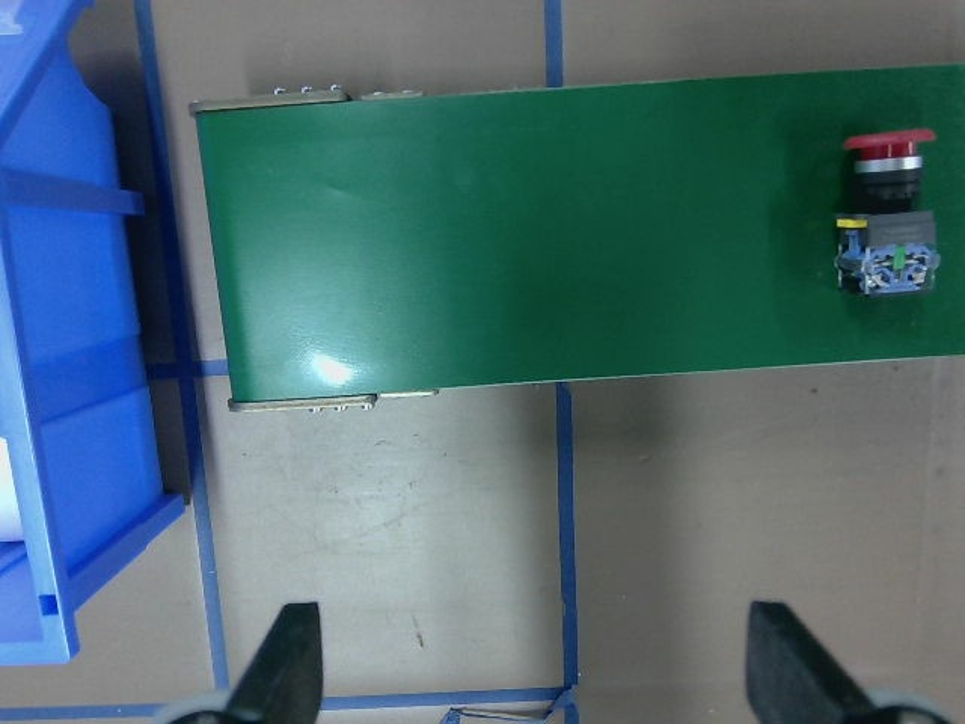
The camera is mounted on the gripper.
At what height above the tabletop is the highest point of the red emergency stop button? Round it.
about 8 cm

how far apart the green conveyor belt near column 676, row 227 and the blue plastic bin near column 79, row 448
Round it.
about 33 cm

